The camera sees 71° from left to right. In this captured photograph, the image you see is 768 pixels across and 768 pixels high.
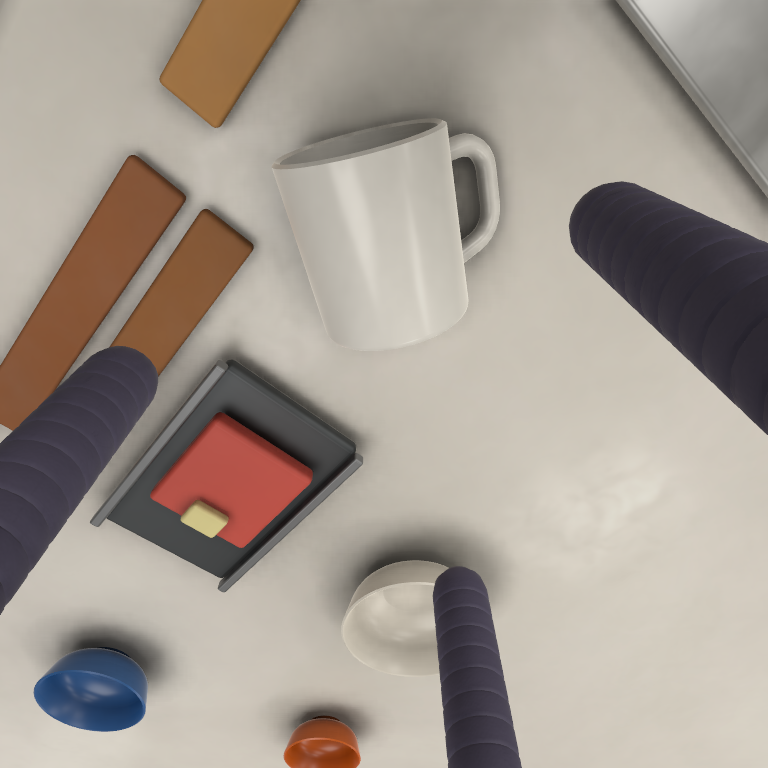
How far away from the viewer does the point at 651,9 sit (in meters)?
0.25

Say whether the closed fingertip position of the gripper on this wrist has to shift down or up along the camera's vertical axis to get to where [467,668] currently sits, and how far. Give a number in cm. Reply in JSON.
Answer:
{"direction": "down", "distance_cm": 6.6}

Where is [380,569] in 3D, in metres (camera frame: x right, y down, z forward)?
(-0.003, 0.149, 0.428)

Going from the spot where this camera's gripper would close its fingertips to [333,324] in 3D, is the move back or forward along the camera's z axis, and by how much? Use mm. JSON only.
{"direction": "forward", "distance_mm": 130}

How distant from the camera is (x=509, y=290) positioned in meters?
0.33

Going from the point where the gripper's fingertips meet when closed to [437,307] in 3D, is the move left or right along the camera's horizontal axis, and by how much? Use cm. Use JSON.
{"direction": "right", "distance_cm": 2.3}

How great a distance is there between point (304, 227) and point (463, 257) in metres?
0.10

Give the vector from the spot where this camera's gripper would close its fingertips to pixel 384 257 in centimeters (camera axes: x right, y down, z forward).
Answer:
(-0.2, -6.3, 9.7)

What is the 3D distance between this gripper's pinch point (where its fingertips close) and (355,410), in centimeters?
23.7

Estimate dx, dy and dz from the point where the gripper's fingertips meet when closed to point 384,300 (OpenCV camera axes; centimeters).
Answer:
(-0.2, -4.5, 10.8)

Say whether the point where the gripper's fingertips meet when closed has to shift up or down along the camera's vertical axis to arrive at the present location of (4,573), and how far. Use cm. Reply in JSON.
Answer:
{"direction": "down", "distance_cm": 2.1}

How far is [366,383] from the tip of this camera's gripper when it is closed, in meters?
0.23

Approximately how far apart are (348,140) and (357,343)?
0.364 ft

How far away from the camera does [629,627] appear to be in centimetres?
49.4

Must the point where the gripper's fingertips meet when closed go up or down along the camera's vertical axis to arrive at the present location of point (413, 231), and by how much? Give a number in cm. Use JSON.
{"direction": "up", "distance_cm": 7.4}

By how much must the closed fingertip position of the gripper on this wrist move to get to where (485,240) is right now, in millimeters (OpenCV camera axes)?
(55, -87, 160)

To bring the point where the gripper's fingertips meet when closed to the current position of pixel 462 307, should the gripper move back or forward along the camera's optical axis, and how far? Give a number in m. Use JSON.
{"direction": "forward", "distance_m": 0.132}

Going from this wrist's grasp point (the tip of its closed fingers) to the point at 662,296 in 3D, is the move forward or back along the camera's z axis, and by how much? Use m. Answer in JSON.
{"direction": "back", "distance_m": 0.068}

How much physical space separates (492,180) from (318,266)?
111mm

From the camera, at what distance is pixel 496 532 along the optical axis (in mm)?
435
